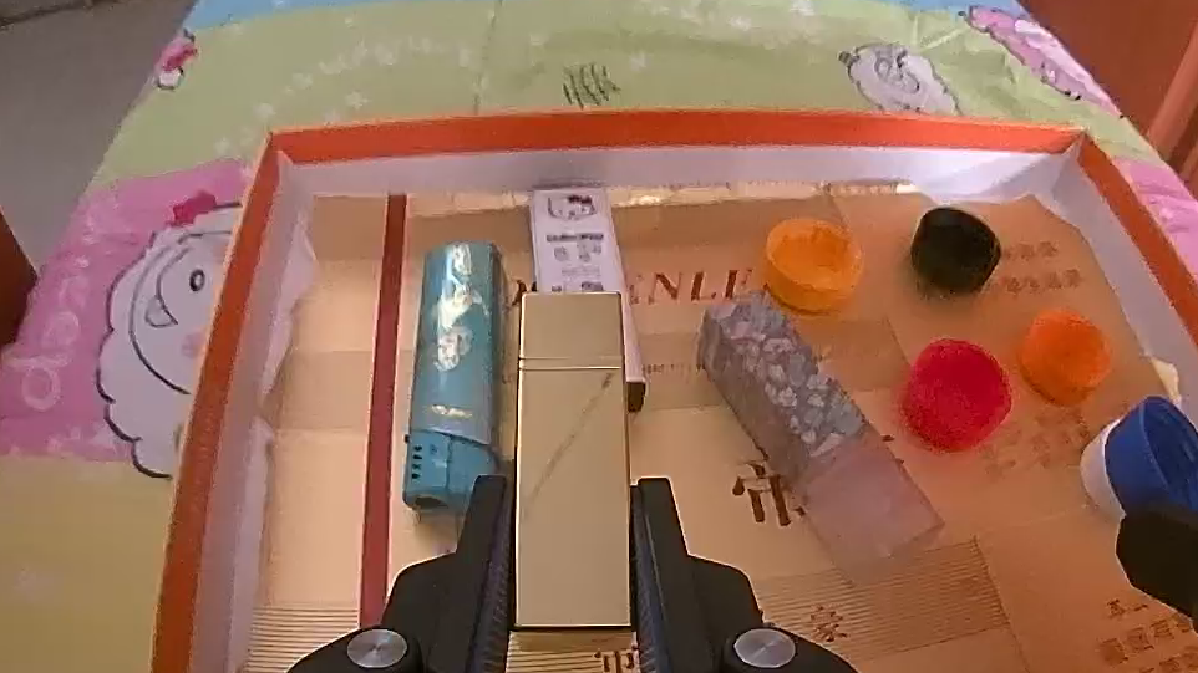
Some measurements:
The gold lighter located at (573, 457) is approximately 2 cm in width.
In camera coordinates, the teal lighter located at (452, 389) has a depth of 19 cm.
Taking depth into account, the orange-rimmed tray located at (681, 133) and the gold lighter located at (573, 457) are 15 cm apart.
